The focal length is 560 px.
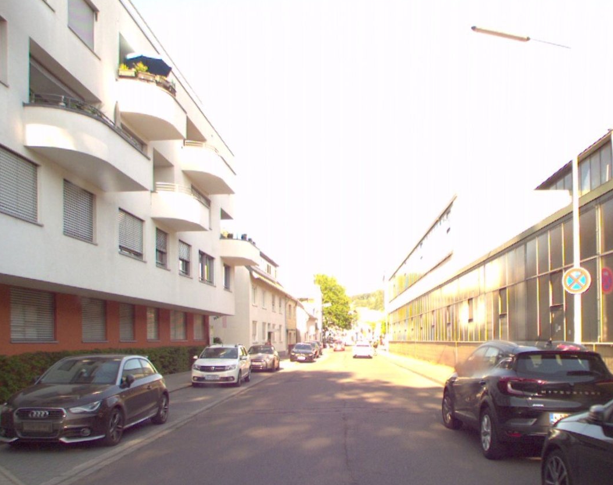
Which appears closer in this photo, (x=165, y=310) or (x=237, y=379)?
(x=237, y=379)

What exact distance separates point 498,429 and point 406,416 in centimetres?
451

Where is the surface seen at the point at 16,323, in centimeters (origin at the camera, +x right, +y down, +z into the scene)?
(-826, 233, 1632)

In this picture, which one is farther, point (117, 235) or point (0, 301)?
point (117, 235)

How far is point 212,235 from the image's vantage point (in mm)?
31276

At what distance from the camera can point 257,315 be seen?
42830 mm

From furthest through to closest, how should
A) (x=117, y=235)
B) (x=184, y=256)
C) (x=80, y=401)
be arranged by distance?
(x=184, y=256) → (x=117, y=235) → (x=80, y=401)

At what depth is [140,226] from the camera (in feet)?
71.8

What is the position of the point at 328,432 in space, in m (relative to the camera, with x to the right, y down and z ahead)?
(0.36, 3.13, 9.04)

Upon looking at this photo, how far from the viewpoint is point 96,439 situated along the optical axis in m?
8.28

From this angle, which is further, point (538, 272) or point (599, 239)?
point (538, 272)

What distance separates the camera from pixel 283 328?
56.0 m

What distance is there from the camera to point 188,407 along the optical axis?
14.0 metres

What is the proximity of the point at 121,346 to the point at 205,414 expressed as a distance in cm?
1104

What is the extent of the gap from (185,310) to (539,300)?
1848 centimetres

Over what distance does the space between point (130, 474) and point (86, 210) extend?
12.7m

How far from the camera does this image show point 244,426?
10167mm

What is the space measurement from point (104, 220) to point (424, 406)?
11821 millimetres

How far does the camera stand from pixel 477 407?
7.84m

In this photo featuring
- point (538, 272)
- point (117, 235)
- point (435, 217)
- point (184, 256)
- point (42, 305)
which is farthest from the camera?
point (435, 217)

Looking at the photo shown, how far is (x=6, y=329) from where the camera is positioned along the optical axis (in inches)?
614

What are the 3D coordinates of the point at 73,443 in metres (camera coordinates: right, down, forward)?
(-3.43, 2.92, 8.11)

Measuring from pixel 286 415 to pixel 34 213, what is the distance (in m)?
8.58
